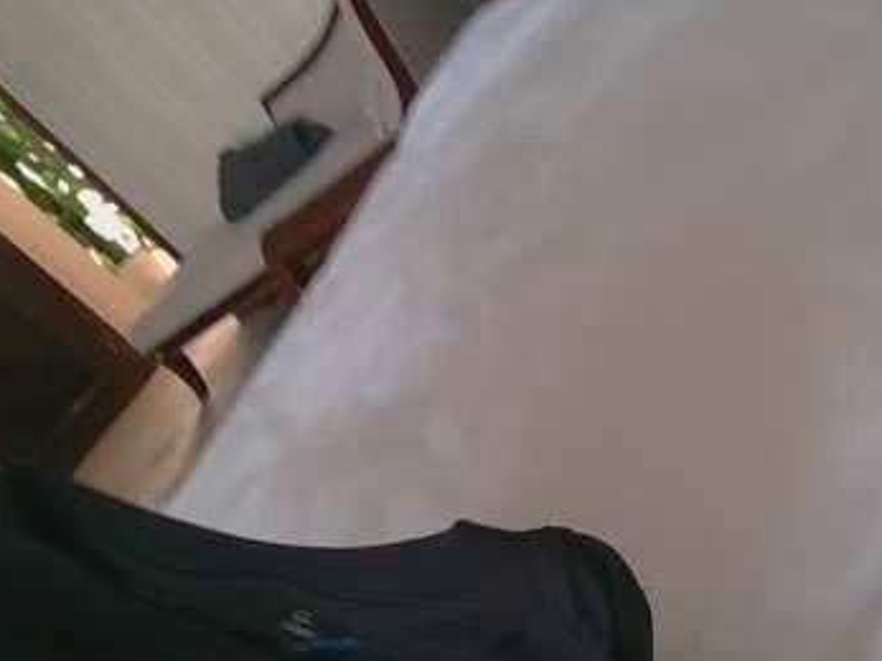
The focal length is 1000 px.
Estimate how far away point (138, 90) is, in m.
3.749
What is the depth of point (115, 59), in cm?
368.0
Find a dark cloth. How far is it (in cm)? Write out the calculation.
Location: (255, 169)
Edge pixels: (220, 195), (310, 121)
Apparent size = √((310 - 220)² + (195 - 121)²) = 117 px
Real size ≈ 42.7 cm
Distance from the camera = focal length × real size / apparent size = 1000 × 42.7 / 117 = 365.0 cm
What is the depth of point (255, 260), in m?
3.240
